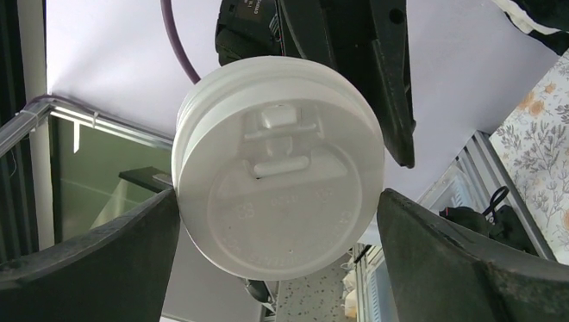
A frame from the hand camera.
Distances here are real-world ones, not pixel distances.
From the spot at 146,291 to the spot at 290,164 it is 6 cm.
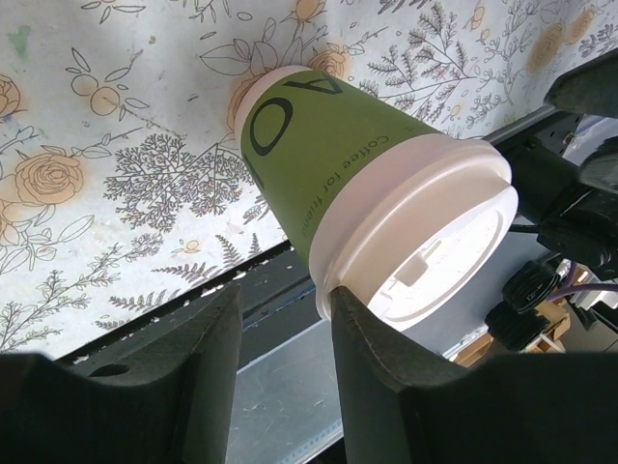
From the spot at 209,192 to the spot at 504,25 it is 23 cm.
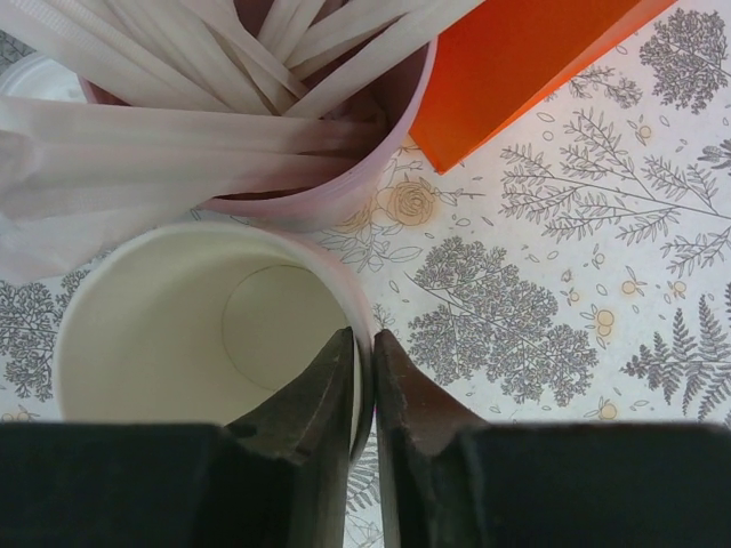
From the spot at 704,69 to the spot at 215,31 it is 30 cm.
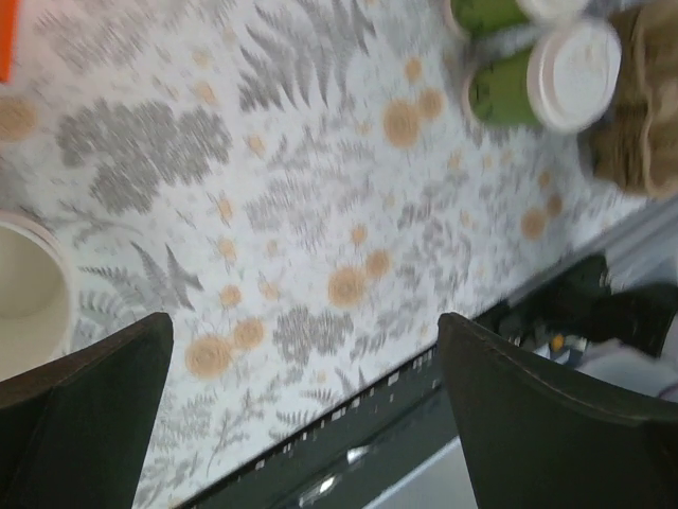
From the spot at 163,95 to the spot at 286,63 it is 11 cm.
